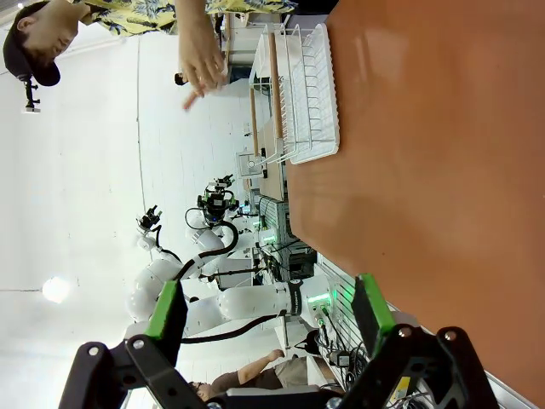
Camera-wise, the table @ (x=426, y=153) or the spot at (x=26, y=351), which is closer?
the table @ (x=426, y=153)
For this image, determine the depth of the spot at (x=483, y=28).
231 millimetres
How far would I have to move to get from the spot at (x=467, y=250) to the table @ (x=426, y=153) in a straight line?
145 millimetres
